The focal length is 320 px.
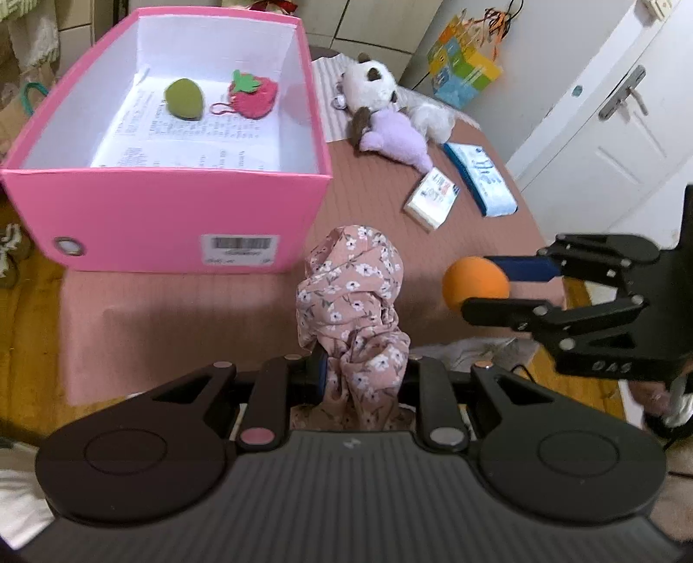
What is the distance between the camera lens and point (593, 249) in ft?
0.610

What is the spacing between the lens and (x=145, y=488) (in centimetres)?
4.0

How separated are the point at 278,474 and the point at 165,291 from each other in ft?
0.679

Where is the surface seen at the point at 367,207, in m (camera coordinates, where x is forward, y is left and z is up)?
(0.326, -0.018, 0.061)

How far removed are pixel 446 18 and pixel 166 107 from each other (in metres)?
1.100

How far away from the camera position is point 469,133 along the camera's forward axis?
1.726ft

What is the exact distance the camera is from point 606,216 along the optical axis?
3.678 ft

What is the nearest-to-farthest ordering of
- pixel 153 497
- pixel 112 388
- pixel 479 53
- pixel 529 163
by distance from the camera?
pixel 153 497 → pixel 112 388 → pixel 479 53 → pixel 529 163

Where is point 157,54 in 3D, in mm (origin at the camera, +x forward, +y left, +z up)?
(281, 238, 264)

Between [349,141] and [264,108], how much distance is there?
0.361 ft

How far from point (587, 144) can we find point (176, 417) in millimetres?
1080

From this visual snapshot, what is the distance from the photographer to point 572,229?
3.877 feet

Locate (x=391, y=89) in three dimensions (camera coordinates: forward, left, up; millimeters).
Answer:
(375, -54, 232)

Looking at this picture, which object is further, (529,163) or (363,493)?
(529,163)

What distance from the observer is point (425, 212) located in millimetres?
327

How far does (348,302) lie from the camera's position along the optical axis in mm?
120

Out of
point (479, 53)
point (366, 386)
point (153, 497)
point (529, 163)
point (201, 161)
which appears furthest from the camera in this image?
point (529, 163)

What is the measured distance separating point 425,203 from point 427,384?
272mm

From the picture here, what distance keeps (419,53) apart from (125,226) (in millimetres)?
1337

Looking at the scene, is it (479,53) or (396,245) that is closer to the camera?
(396,245)

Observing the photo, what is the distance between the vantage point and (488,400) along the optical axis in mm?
73

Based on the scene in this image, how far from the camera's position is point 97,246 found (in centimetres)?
16.8

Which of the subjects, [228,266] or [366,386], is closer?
[366,386]
